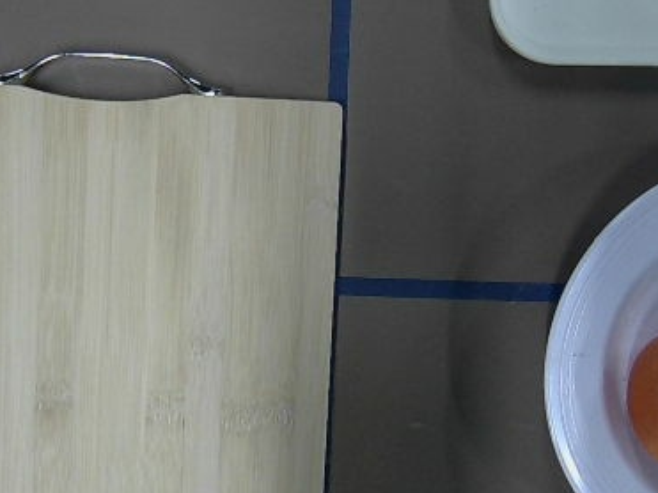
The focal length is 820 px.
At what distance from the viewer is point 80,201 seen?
0.41 meters

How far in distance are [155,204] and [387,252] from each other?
0.403ft

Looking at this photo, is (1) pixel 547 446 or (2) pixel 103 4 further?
(1) pixel 547 446

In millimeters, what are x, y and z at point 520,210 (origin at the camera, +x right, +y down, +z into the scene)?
(100, -19, 436)

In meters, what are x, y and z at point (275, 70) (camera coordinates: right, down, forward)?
(-0.027, -0.090, 0.422)

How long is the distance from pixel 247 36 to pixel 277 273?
0.12 meters

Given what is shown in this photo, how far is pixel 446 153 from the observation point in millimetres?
431

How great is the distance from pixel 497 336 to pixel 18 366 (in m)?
0.25

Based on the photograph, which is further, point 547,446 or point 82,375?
point 547,446

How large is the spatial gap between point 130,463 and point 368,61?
0.794ft

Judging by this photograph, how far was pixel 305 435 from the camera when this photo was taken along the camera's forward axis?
429 millimetres

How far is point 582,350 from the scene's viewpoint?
0.41 meters

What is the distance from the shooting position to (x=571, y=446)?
0.41m

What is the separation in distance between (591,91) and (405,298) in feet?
0.47

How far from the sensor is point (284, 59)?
42.2 centimetres

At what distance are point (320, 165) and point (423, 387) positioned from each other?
0.13 meters

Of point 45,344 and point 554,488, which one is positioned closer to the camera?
point 45,344

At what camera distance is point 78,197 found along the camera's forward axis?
0.41 meters

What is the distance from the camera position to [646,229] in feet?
1.34

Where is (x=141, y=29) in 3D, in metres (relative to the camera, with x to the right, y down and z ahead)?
(-0.096, -0.111, 0.416)

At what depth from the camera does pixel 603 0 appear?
427 millimetres
